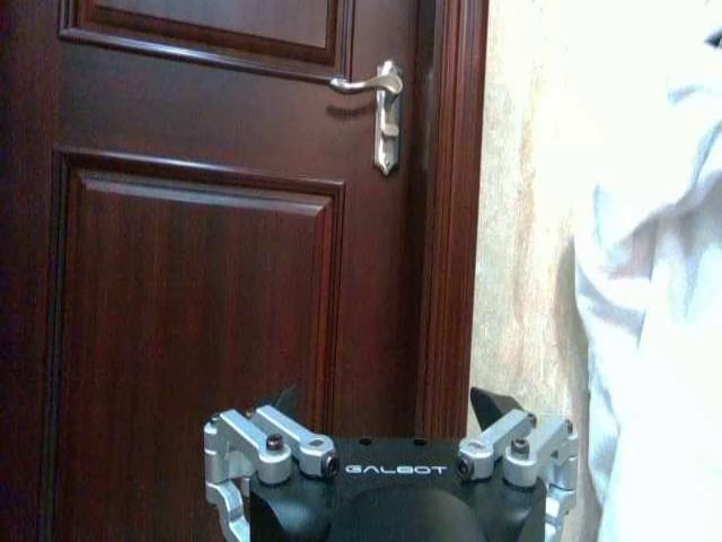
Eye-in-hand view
Question: What's the length of the vector from the spot at [20, 114] to the spot at [410, 148]?
1. 0.323 m
2. 0.618 m
Answer: 2

Question: In this picture, how far from the camera is the spot at [214, 311]?
1. 0.366 m
2. 0.621 m
3. 1.053 m
Answer: 2

Question: For this image, determine the depth of the spot at [20, 114].
1. 0.187 m
2. 0.967 m
3. 0.323 m
4. 0.559 m
Answer: 4

Question: Camera distance of the spot at [337, 357]?
1. 0.350 m
2. 0.659 m
Answer: 2

